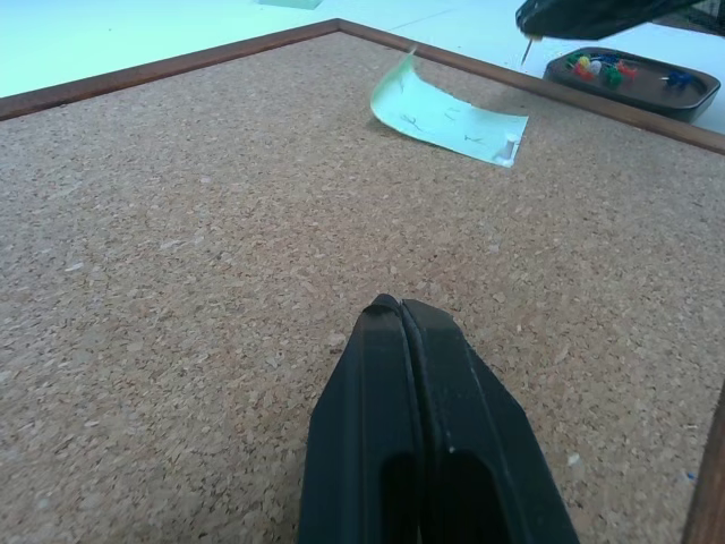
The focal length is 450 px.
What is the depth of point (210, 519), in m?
0.08
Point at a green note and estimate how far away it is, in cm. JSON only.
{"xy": [406, 102], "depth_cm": 21.7}
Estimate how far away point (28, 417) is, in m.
0.09
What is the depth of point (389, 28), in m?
0.36
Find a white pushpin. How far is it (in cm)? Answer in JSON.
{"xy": [504, 155], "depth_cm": 18.7}
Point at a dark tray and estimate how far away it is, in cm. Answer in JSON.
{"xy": [646, 91], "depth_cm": 25.8}
